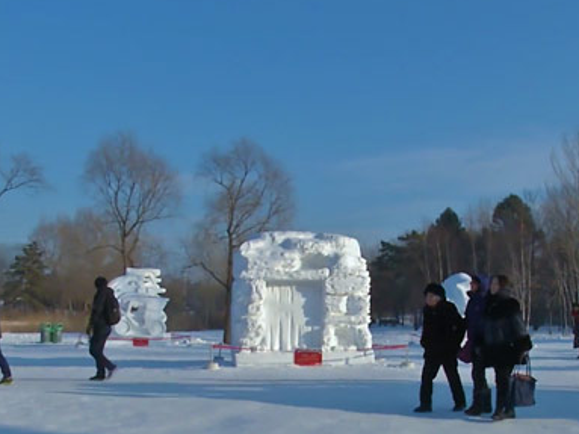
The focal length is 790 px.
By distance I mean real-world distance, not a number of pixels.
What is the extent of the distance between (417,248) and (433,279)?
3.04 metres

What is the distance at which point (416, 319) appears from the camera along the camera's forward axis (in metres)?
57.0

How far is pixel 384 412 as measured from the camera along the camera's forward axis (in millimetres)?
9069

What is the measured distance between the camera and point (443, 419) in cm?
855

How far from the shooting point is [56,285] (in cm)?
5811

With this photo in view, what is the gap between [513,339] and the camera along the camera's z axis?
8.48 metres

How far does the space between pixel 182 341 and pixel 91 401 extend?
2083 centimetres

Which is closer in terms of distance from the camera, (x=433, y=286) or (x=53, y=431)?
(x=53, y=431)

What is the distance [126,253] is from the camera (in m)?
39.3

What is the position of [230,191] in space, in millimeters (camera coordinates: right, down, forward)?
(-2688, -1169, 36152)

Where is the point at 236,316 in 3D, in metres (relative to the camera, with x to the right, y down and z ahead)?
(-1.21, 2.27, 17.99)

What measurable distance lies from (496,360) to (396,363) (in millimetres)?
9359

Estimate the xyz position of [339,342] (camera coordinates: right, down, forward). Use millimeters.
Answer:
(1159, 2915, 18344)

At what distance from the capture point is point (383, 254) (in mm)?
64237

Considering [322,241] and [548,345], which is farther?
[548,345]

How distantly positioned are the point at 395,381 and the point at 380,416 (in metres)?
4.33

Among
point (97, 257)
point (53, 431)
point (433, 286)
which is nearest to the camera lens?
point (53, 431)

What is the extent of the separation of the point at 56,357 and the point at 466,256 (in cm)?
4179

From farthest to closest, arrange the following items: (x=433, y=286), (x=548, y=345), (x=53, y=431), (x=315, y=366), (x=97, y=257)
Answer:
(x=97, y=257) > (x=548, y=345) > (x=315, y=366) > (x=433, y=286) > (x=53, y=431)

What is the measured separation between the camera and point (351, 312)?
723 inches

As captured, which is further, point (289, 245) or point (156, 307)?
point (156, 307)

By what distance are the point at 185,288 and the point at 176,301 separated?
245 centimetres

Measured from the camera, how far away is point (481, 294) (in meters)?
9.43
